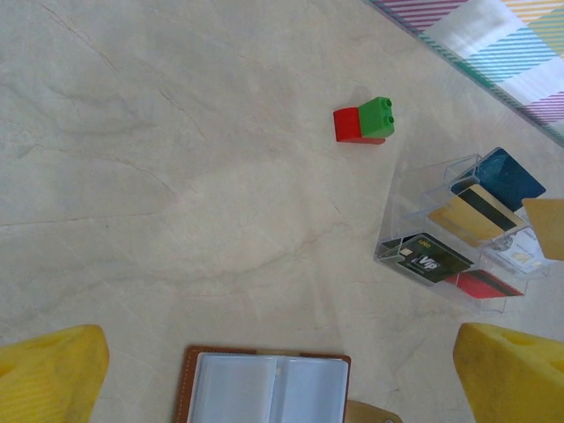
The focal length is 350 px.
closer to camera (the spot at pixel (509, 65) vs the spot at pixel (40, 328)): The spot at pixel (40, 328)
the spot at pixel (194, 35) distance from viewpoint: 0.291 meters
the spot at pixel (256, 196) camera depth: 0.303 meters
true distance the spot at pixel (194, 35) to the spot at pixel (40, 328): 0.248 meters
